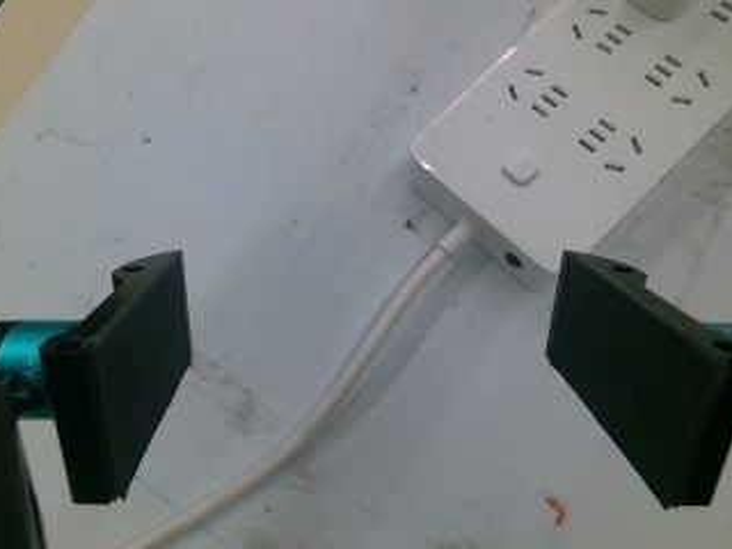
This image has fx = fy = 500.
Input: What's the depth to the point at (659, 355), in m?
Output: Maybe 0.082 m.
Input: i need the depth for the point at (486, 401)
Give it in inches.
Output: I'd estimate 8.7 in.
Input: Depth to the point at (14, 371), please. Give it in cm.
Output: I'd say 7.3 cm.
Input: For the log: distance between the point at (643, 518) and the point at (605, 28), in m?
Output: Estimated: 0.209 m.
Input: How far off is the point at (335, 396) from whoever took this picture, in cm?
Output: Close to 22.2 cm.
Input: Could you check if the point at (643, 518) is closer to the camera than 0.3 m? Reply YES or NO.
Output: YES
